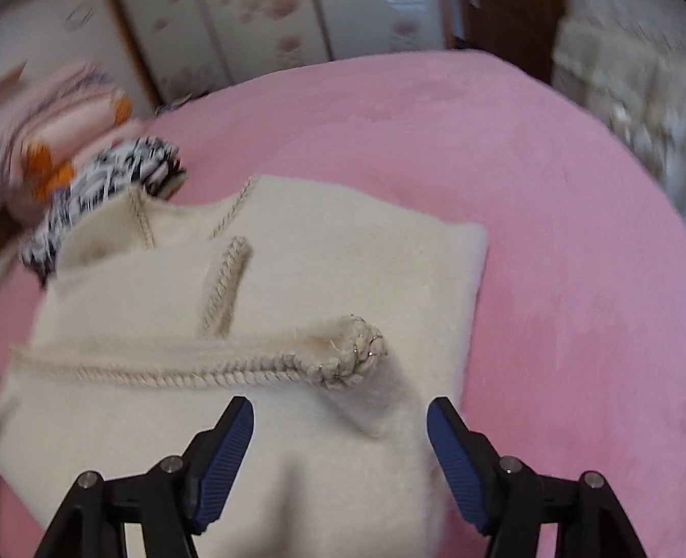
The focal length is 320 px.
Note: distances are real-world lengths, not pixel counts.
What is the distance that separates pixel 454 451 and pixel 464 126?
1.471 ft

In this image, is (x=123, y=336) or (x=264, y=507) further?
(x=123, y=336)

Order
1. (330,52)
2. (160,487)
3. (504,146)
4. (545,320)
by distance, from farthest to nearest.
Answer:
(330,52)
(504,146)
(545,320)
(160,487)

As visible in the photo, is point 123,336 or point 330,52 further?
point 330,52

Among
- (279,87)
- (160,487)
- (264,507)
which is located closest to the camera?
(160,487)

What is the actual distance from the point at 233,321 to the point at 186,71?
93.94 inches

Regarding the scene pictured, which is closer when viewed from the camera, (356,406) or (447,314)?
(356,406)

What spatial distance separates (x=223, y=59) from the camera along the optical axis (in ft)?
5.377

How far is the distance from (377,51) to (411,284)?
194.4 centimetres

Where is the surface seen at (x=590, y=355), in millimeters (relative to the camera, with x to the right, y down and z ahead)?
(166, 45, 157)

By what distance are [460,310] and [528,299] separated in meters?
0.058

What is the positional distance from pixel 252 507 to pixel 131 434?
0.118 meters

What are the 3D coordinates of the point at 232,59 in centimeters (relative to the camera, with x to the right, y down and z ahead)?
(-72.1, -151.6, 164.3)

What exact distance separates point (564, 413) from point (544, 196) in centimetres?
22.2

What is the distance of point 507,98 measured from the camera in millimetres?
485

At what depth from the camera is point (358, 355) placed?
144mm

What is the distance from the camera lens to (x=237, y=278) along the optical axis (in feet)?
0.859

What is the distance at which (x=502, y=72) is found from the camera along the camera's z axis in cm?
64.2

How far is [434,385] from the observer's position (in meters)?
0.162

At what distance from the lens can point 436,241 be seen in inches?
9.44

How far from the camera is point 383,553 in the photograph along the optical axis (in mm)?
107

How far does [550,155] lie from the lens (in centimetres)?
31.9

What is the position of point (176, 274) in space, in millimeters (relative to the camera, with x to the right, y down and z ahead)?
(-169, -9, 287)
